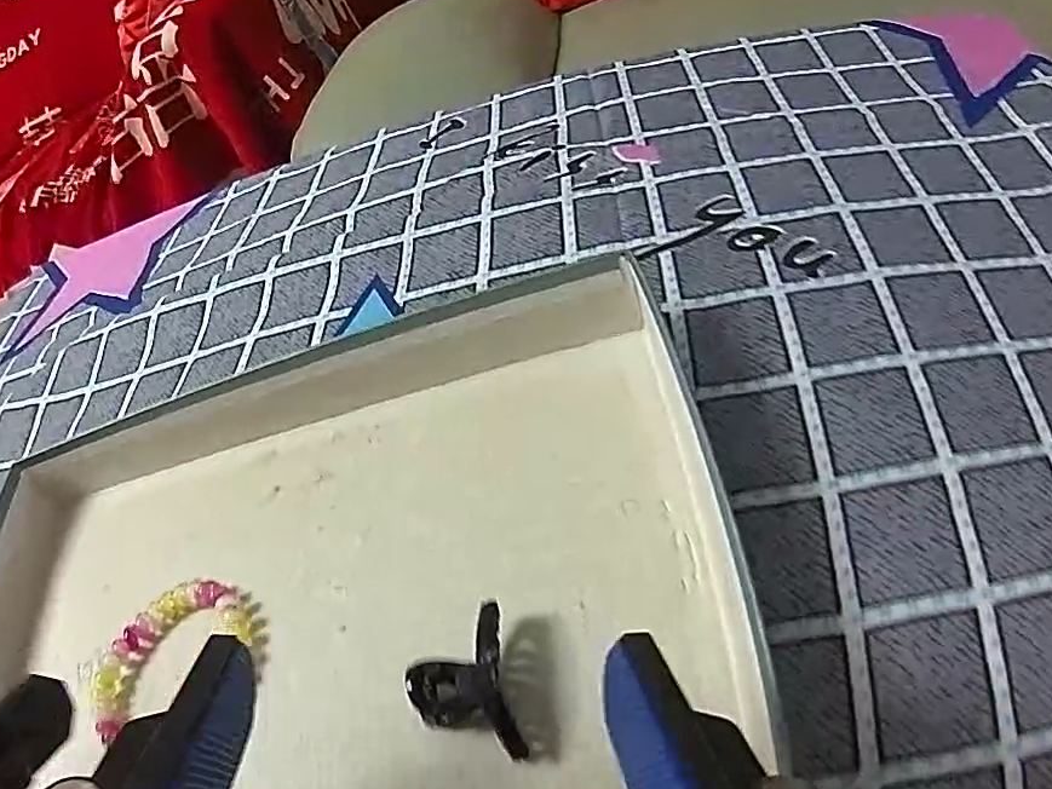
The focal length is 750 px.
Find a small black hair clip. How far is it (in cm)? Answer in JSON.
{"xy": [476, 697], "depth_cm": 18.2}
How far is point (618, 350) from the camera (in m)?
0.254
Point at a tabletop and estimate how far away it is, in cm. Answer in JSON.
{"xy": [992, 487], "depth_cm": 16.9}
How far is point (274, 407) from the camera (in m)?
0.286
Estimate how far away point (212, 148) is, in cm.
83.9
